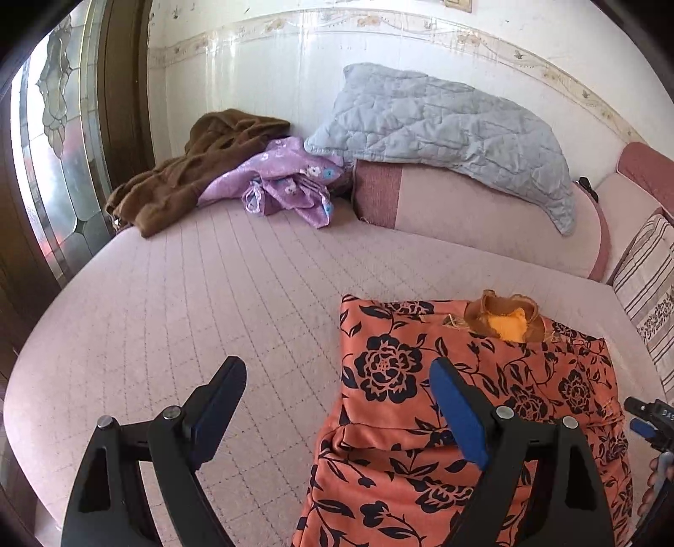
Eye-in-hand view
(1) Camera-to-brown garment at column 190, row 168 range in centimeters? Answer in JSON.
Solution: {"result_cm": 48.2}
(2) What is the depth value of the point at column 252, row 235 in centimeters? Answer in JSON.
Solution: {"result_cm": 44.5}
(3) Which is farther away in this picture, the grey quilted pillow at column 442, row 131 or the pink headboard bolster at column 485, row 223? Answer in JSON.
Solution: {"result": "pink headboard bolster"}
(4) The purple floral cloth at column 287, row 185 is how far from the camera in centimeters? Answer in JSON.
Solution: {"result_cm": 45.4}
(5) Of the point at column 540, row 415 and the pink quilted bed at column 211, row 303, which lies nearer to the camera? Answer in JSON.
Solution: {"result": "point at column 540, row 415"}
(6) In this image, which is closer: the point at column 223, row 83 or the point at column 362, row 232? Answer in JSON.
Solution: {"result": "point at column 362, row 232"}
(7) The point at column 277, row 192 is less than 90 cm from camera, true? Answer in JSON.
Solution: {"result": true}
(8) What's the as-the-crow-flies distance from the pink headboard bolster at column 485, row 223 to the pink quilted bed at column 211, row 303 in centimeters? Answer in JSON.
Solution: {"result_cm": 55.4}
